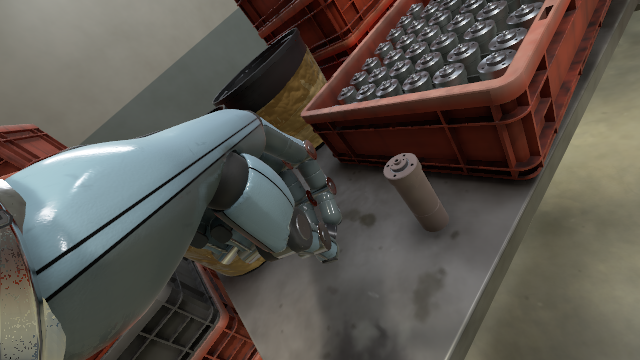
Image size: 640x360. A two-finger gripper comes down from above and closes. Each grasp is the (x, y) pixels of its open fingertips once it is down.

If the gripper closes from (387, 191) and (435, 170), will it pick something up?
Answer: Yes

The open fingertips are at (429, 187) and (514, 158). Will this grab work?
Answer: No

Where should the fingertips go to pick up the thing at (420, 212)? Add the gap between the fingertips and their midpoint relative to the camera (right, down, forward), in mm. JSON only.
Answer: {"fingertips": [[385, 195], [436, 166]], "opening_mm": 54, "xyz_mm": [87, 2, 257]}

